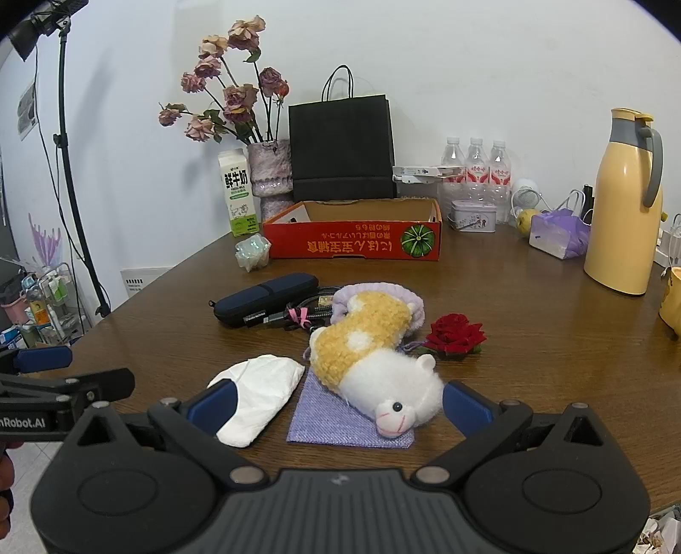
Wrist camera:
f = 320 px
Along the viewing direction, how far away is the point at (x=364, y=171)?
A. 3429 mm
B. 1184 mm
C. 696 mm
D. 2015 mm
C
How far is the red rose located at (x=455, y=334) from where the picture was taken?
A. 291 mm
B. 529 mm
A
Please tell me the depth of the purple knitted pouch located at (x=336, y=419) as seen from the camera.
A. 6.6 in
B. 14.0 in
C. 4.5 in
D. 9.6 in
D
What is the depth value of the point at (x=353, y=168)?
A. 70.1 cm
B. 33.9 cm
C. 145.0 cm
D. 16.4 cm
A
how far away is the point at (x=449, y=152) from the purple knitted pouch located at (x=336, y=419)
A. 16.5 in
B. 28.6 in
B
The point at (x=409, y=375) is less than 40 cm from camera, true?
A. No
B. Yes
B
